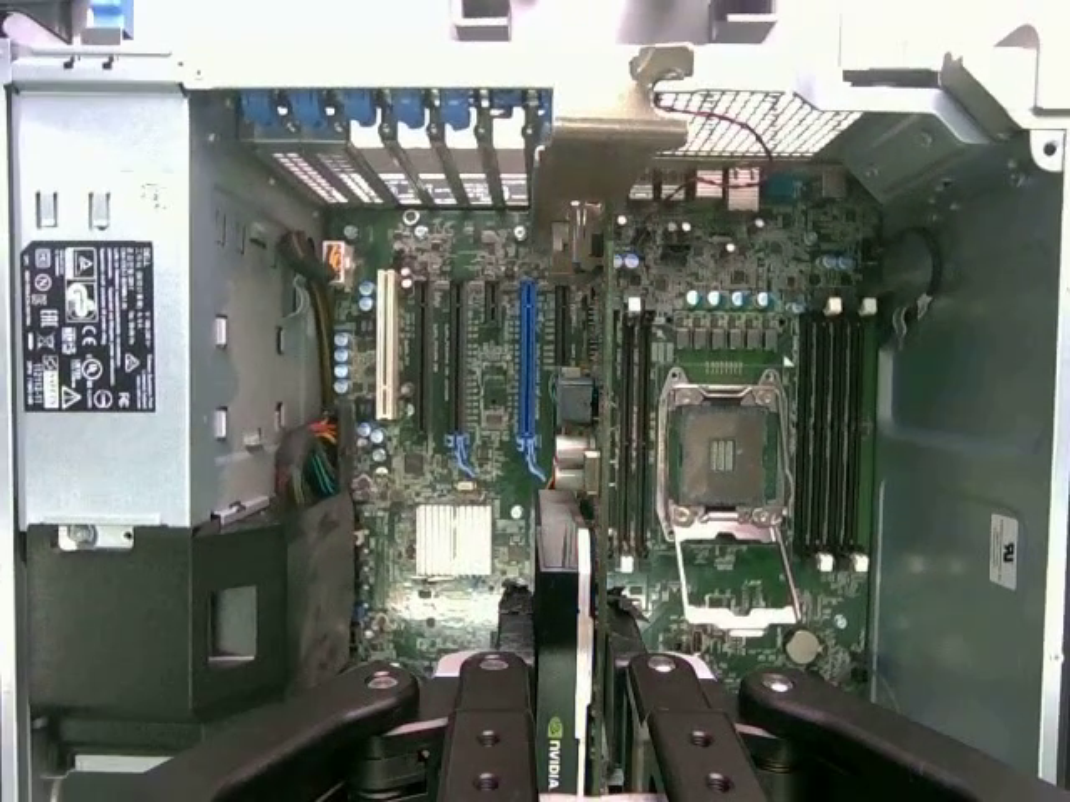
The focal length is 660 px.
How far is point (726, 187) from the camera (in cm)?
35.4
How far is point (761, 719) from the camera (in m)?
0.095
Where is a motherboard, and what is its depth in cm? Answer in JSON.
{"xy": [674, 375], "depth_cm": 38.6}
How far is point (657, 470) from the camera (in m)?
0.388
